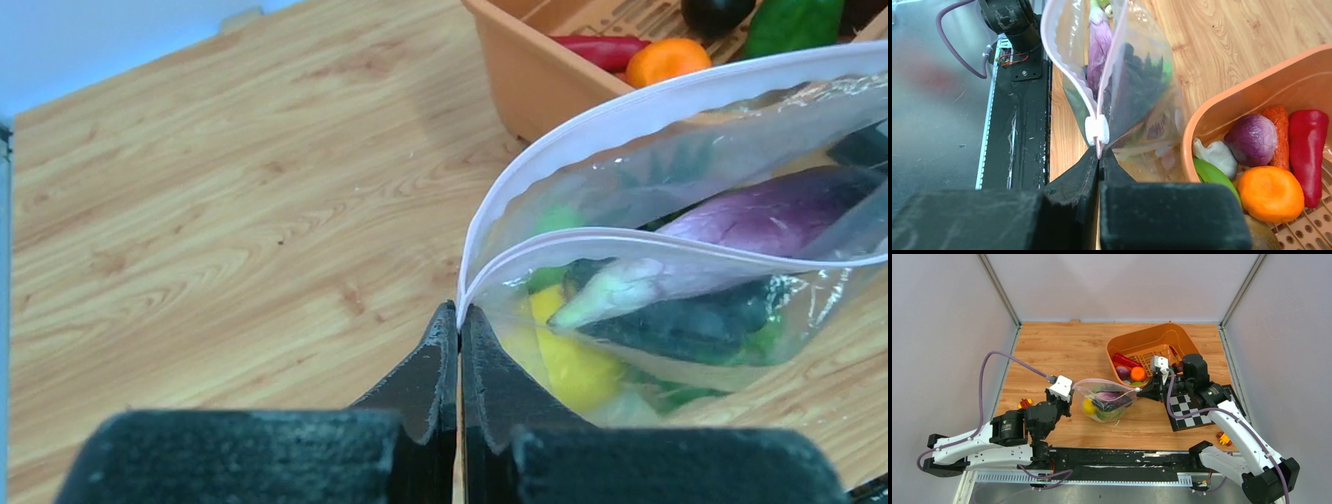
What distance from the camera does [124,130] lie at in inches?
24.01

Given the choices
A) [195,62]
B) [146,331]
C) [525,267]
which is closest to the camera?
[525,267]

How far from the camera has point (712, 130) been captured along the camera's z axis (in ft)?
0.522

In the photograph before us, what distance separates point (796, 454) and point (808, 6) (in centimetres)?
50.0

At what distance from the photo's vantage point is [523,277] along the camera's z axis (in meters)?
0.154

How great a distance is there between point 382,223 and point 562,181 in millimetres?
347

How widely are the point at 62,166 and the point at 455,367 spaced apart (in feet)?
2.207

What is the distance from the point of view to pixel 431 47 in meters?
0.586

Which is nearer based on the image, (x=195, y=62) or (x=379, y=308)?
(x=379, y=308)

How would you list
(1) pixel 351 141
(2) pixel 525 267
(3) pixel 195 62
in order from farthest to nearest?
(3) pixel 195 62
(1) pixel 351 141
(2) pixel 525 267

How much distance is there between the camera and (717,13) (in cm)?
46.6

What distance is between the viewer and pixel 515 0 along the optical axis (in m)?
0.472

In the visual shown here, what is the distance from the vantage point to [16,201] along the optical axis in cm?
58.7

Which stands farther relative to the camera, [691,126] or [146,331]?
[146,331]

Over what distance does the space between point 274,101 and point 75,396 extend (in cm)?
34.9

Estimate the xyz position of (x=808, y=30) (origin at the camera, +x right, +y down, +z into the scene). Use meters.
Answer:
(0.298, -0.181, 0.407)

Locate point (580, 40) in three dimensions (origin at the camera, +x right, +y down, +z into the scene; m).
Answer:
(0.124, -0.190, 0.463)

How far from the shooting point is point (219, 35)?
65.8cm

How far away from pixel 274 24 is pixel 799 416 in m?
0.679

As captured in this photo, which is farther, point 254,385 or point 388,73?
point 388,73

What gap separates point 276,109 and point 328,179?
0.122m

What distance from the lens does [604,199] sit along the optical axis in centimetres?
16.3

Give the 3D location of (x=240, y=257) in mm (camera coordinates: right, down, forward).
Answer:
(-195, 5, 503)
